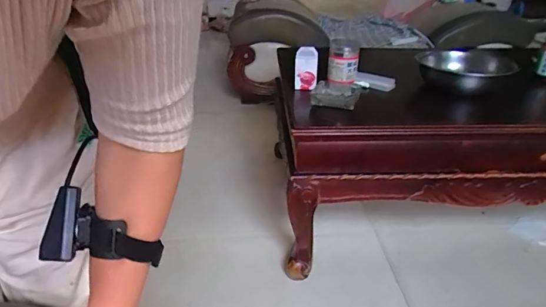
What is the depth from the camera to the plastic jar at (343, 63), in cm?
116.9
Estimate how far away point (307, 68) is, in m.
1.16
